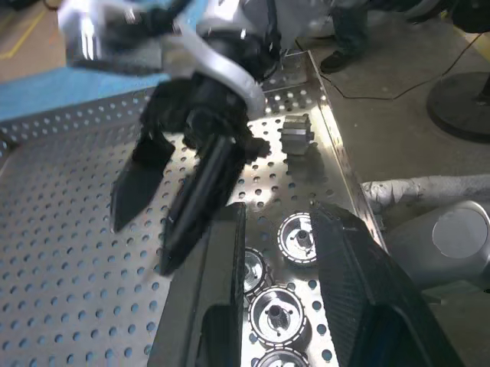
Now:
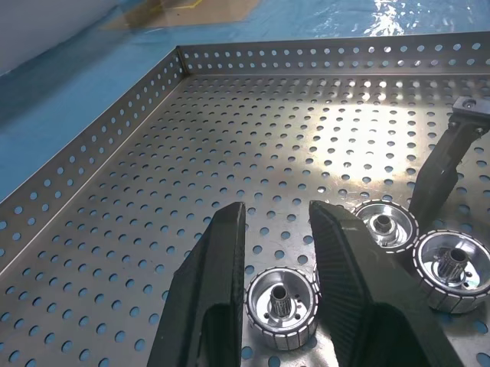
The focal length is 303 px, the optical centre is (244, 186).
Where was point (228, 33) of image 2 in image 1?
[51, 86]
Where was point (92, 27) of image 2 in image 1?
out of view
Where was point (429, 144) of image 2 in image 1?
hidden
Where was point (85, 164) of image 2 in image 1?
out of view
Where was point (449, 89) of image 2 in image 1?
hidden
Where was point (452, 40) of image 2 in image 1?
hidden
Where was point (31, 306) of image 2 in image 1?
out of view
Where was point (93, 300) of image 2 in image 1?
out of view
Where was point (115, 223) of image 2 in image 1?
out of view
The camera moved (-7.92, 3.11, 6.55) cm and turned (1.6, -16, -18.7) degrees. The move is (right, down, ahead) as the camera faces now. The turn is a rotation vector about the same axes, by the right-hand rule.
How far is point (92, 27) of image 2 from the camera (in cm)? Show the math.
In image 1: out of view, so can't triangulate
Depth by eye ≈ 69.4 cm
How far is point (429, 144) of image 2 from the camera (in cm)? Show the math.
In image 1: hidden, so can't triangulate
Depth by eye ≈ 23.2 cm
